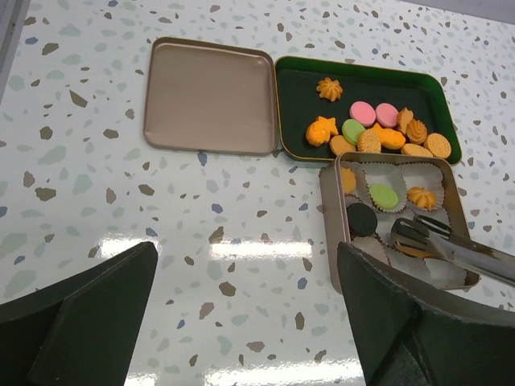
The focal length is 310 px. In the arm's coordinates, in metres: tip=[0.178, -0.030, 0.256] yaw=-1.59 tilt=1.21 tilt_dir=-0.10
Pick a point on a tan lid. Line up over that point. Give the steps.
Tan lid: at (209, 96)
Where the gripper would land: (209, 286)
Error right in the picture ≈ -0.017 m
Error up in the picture ≈ 0.270 m
Picture right, in the arm's axes = (cos(yaw), sin(yaw)) = (cos(-1.59), sin(-1.59)) = (-0.019, -1.000)
Picture up, in the arm's axes = (-sin(yaw), cos(yaw)) = (1.000, -0.019)
Move = error right × picture right + error up × picture up = -0.017 × (-0.019, -1.000) + 0.270 × (1.000, -0.019) = (0.270, 0.012) m
Goal = tip + move = (0.178, -0.030) + (0.270, 0.012) = (0.448, -0.018) m
Length of the move = √(0.270² + 0.012²) = 0.270 m
Lined up already (within 0.02 m)? 0.270 ≥ 0.02, so no
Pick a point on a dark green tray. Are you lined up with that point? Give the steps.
Dark green tray: at (302, 84)
Where the gripper would land: (209, 286)
Error right in the picture ≈ 0.131 m
Error up in the picture ≈ 0.320 m
Picture right, in the arm's axes = (cos(yaw), sin(yaw)) = (cos(-1.59), sin(-1.59)) = (-0.019, -1.000)
Picture up, in the arm's axes = (-sin(yaw), cos(yaw)) = (1.000, -0.019)
Move = error right × picture right + error up × picture up = 0.131 × (-0.019, -1.000) + 0.320 × (1.000, -0.019) = (0.318, -0.137) m
Goal = tip + move = (0.178, -0.030) + (0.318, -0.137) = (0.496, -0.167) m
Length of the move = √(0.318² + (-0.137)²) = 0.346 m
Lined up (within 0.02 m)? 0.346 ≥ 0.02, so no
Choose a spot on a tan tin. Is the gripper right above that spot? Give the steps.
Tan tin: at (327, 209)
Where the gripper would land: (209, 286)
Error right in the picture ≈ 0.153 m
Error up in the picture ≈ 0.104 m
Picture right, in the arm's axes = (cos(yaw), sin(yaw)) = (cos(-1.59), sin(-1.59)) = (-0.019, -1.000)
Picture up, in the arm's axes = (-sin(yaw), cos(yaw)) = (1.000, -0.019)
Move = error right × picture right + error up × picture up = 0.153 × (-0.019, -1.000) + 0.104 × (1.000, -0.019) = (0.101, -0.155) m
Goal = tip + move = (0.178, -0.030) + (0.101, -0.155) = (0.279, -0.185) m
Length of the move = √(0.101² + (-0.155)²) = 0.185 m
Lined up (within 0.02 m)? 0.185 ≥ 0.02, so no
